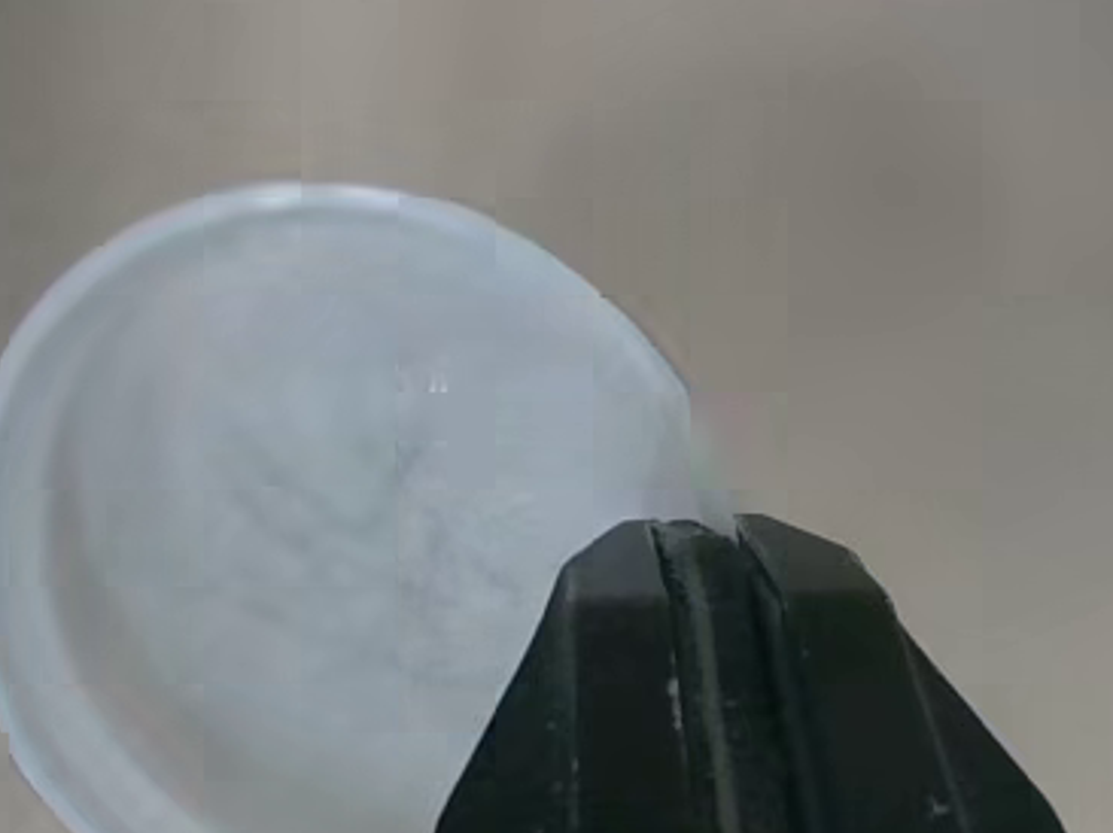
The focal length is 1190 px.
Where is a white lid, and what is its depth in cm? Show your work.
Location: (293, 457)
Edges: (75, 831), (515, 237)
Apparent size = √((515 − 75)² + (831 − 237)²) = 739 px
Actual size ≈ 6.6 cm
Depth = focal length × actual size / apparent size = 1190 × 6.6 / 739 = 10.6 cm
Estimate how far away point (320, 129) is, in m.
0.15
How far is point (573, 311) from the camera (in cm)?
11.5
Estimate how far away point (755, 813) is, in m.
0.06
